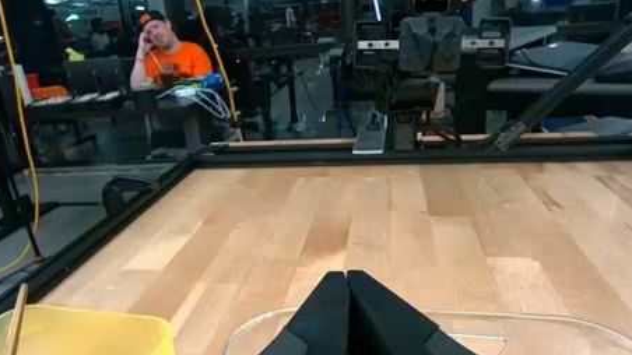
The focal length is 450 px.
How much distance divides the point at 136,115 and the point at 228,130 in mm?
507

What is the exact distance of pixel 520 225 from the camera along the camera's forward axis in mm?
513

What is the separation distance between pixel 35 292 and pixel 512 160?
668mm

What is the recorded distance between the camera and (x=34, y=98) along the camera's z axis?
240.0 centimetres

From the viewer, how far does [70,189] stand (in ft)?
11.956

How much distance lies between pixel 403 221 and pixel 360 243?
2.99 inches

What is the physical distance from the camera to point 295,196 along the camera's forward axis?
64.1 centimetres

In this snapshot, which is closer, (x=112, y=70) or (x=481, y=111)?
(x=481, y=111)

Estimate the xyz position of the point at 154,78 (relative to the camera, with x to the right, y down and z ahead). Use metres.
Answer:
(-0.897, -0.543, 2.520)

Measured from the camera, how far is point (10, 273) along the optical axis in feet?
7.777

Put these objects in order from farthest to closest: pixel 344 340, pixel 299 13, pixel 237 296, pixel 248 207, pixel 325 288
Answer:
pixel 299 13, pixel 248 207, pixel 237 296, pixel 325 288, pixel 344 340

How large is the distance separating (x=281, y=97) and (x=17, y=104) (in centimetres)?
178.7

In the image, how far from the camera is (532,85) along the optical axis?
3.288 ft

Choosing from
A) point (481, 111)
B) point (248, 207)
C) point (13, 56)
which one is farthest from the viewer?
point (13, 56)

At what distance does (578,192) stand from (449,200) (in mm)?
167

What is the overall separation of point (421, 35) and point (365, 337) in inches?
19.02

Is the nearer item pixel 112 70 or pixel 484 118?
pixel 484 118

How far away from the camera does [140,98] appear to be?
2.243 m

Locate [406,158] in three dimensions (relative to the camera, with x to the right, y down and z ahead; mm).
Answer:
(145, -29, 740)

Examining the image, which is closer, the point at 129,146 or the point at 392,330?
the point at 392,330

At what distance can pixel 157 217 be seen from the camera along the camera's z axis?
0.601 meters

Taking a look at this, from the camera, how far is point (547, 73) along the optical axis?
40.38 inches

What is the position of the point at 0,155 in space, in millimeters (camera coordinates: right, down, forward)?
(-1912, -132, 2674)
